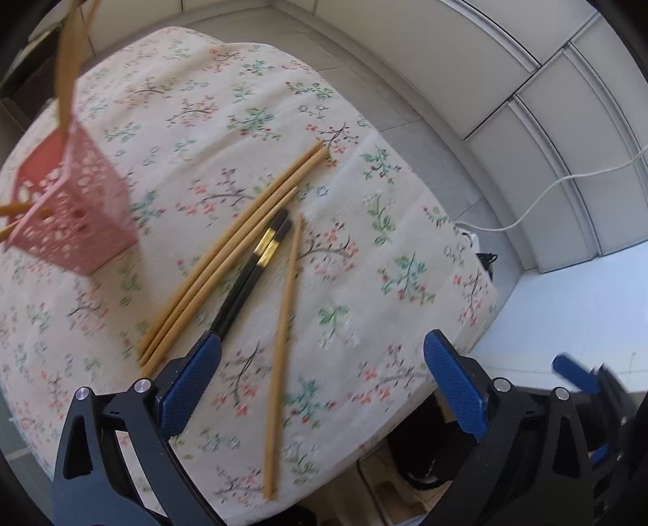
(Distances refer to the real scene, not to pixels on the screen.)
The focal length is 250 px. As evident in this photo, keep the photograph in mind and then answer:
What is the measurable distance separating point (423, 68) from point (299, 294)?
2.233 feet

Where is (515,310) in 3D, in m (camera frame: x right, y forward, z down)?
(0.489, 0.493, 0.117)

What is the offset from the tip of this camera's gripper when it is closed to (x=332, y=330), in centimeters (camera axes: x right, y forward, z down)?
(0.7, 5.1, 1.4)

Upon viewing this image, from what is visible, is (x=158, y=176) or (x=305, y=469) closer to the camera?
(x=305, y=469)

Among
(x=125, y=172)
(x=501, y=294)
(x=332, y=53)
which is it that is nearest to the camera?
(x=125, y=172)

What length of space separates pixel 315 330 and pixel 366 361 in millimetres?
47

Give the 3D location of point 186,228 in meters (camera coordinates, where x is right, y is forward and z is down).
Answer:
(-0.108, 0.173, -0.029)

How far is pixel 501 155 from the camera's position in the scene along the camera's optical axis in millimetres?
454

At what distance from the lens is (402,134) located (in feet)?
1.947

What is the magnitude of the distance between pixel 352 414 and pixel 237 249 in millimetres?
152

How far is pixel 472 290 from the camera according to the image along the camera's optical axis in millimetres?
215

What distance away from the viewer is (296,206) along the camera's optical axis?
0.644 feet

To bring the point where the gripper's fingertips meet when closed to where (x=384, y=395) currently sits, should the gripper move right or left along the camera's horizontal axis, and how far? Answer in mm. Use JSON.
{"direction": "right", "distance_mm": 48}

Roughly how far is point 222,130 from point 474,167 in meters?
0.664

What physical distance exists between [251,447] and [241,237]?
0.533 ft

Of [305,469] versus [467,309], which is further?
[467,309]

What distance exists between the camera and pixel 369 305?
19.1cm

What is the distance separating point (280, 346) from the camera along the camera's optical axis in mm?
169

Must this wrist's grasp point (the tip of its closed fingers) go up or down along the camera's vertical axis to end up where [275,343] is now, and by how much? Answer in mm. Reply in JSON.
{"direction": "down", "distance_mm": 22}

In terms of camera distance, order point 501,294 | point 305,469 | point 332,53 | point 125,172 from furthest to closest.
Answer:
point 332,53 → point 501,294 → point 125,172 → point 305,469

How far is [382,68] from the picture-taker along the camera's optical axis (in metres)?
0.603

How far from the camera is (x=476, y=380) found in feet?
0.227

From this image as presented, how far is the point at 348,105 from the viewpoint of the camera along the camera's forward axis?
23.4cm

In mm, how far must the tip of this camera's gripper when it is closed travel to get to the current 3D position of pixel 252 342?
66

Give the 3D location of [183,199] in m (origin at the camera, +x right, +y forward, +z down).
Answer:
(-0.115, 0.177, -0.053)

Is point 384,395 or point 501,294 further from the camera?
point 501,294

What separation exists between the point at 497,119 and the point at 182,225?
64.4 cm
